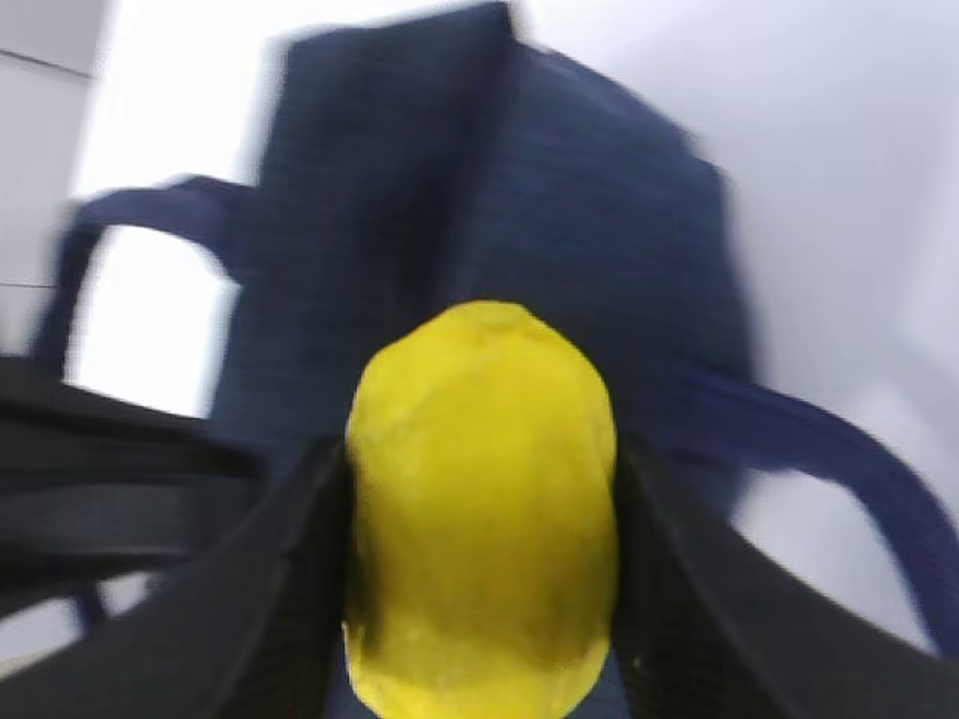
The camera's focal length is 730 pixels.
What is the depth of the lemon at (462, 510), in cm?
10.1
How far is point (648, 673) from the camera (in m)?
0.090
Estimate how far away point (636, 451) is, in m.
0.110
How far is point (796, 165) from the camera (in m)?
0.268
